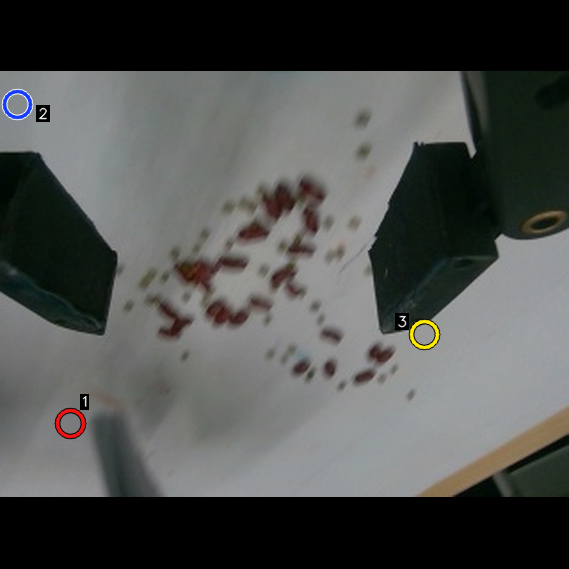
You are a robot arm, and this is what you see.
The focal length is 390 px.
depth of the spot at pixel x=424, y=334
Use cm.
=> 28.0 centimetres
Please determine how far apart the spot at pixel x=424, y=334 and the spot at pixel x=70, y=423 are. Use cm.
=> 28.5 centimetres
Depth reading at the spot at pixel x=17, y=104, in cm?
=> 15.5 centimetres
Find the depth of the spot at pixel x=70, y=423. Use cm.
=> 30.3 centimetres
